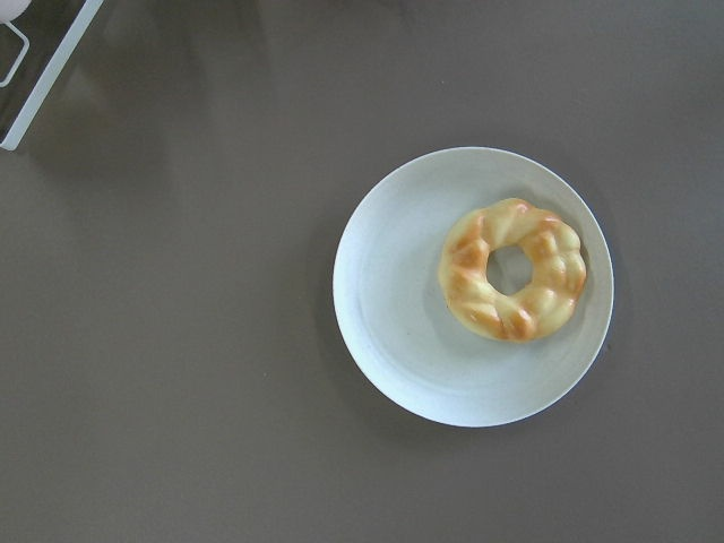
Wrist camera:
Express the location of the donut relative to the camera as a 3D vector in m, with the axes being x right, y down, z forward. 0.121, 0.028, 0.376
